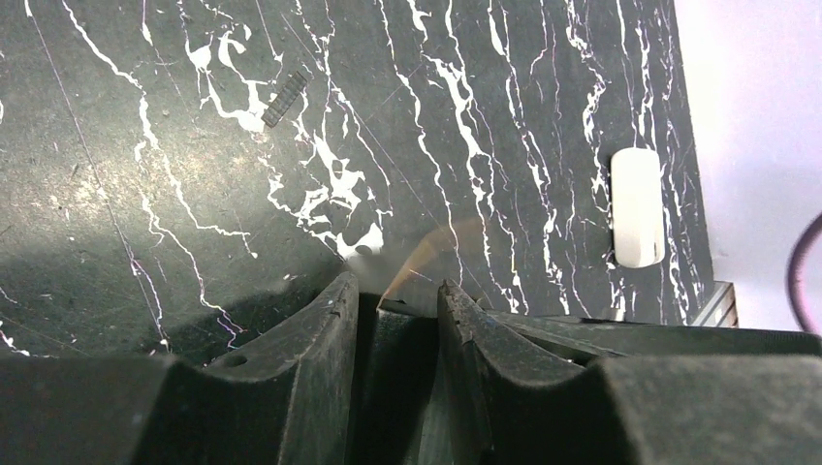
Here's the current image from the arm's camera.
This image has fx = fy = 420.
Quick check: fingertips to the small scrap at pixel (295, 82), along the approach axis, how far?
9.6 cm
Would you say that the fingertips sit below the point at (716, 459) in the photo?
no
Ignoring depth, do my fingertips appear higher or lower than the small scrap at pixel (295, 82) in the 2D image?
lower
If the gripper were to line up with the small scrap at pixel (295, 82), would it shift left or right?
left
